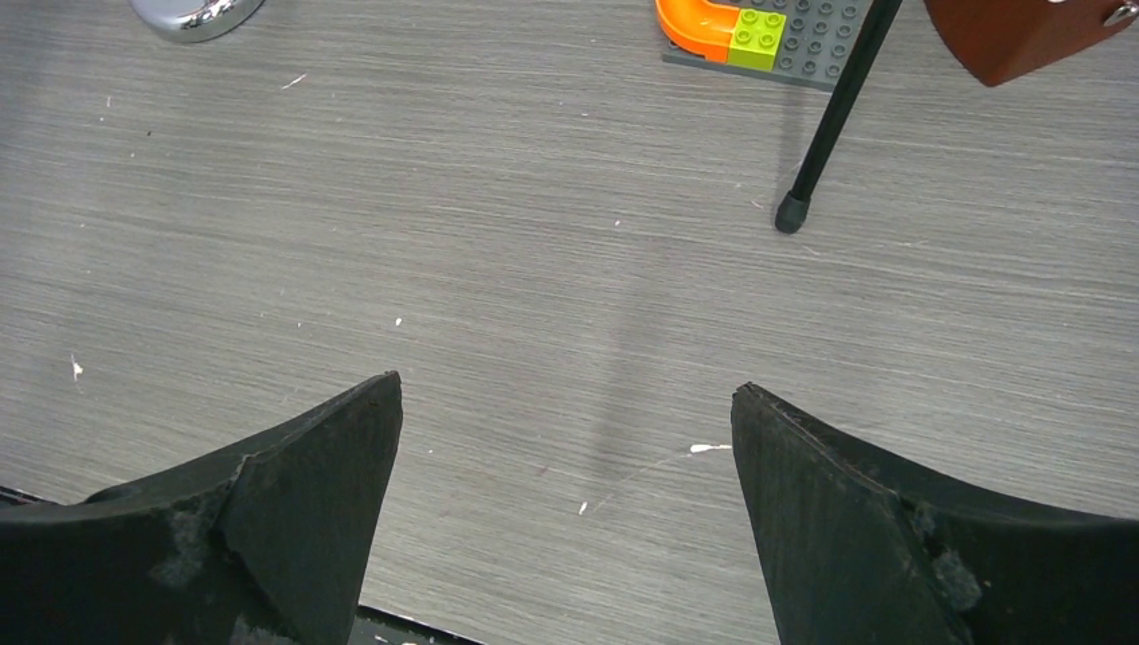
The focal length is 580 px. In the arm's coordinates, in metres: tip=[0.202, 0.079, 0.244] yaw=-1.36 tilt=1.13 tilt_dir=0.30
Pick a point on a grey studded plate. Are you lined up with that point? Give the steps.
Grey studded plate: pixel (819, 34)
Where the gripper would land, going straight down: (637, 437)
Error right in the image ≈ 0.136 m
Error up in the image ≈ 0.276 m
Image right, in the arm's axes = (cos(yaw), sin(yaw)) = (cos(-1.36), sin(-1.36)) = (0.209, -0.978)
Image up, in the arm's axes = (-sin(yaw), cos(yaw)) = (0.978, 0.209)
Move = error right * image right + error up * image up = 0.136 * (0.209, -0.978) + 0.276 * (0.978, 0.209) = (0.298, -0.075) m
Goal = tip + move = (0.202, 0.079) + (0.298, -0.075) = (0.500, 0.004) m
Distance to move = sqrt(0.298^2 + (-0.075)^2) = 0.307 m
Lined up (within 0.02 m)? 0.307 >= 0.02, so no
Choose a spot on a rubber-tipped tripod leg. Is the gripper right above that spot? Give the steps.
Rubber-tipped tripod leg: pixel (790, 215)
Where the gripper would land, going straight down: (637, 437)
Error right in the image ≈ 0.103 m
Error up in the image ≈ 0.139 m
Image right, in the arm's axes = (cos(yaw), sin(yaw)) = (cos(-1.36), sin(-1.36)) = (0.209, -0.978)
Image up, in the arm's axes = (-sin(yaw), cos(yaw)) = (0.978, 0.209)
Move = error right * image right + error up * image up = 0.103 * (0.209, -0.978) + 0.139 * (0.978, 0.209) = (0.157, -0.072) m
Goal = tip + move = (0.202, 0.079) + (0.157, -0.072) = (0.359, 0.007) m
Distance to move = sqrt(0.157^2 + (-0.072)^2) = 0.173 m
Lined up (within 0.02 m)? 0.173 >= 0.02, so no
